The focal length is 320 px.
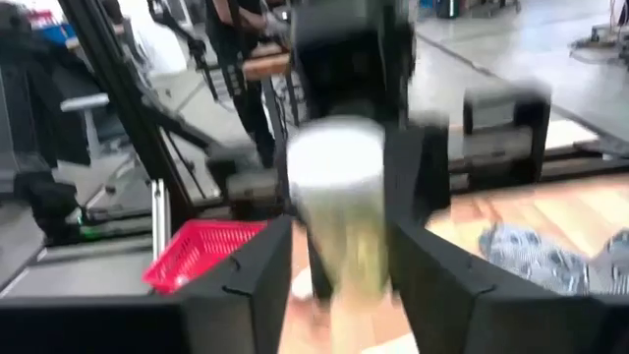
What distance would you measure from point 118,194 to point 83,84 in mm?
812

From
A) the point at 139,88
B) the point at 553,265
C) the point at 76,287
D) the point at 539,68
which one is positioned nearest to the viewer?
the point at 553,265

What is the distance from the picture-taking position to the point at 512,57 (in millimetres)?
3427

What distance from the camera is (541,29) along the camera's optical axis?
3.99 meters

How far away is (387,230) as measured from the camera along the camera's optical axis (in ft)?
0.35

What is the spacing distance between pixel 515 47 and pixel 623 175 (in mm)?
4003

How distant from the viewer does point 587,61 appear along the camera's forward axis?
299.6 centimetres

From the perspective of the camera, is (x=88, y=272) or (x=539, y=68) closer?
(x=88, y=272)

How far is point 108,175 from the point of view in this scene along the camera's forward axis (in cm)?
262.7

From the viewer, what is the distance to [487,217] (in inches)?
18.30

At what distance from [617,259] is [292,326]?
0.30m

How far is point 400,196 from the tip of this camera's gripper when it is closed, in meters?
0.03

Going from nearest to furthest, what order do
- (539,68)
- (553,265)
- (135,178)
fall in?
1. (553,265)
2. (135,178)
3. (539,68)

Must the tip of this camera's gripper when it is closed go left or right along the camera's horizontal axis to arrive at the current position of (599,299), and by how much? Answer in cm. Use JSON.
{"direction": "right", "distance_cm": 2.3}

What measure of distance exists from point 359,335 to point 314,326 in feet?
0.17

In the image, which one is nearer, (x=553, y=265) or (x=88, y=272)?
(x=553, y=265)

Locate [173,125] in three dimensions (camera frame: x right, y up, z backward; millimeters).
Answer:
(-203, 72, -462)

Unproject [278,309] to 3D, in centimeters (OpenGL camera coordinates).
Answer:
(-0.9, -3.4, -8.1)

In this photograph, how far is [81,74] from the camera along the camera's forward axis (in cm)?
203.5

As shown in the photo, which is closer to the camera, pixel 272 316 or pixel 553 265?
pixel 272 316

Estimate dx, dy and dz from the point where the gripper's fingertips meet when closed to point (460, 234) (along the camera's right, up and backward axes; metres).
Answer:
(0.196, -0.065, -0.337)

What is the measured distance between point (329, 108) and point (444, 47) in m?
4.57

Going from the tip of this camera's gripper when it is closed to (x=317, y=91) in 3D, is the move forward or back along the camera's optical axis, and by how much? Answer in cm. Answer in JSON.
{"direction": "forward", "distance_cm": 5.7}

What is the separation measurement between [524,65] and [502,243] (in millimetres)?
3619

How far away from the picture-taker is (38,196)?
0.53 m

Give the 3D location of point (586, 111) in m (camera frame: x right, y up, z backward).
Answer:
(1.957, 0.455, -2.263)

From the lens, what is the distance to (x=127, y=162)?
107.30 inches
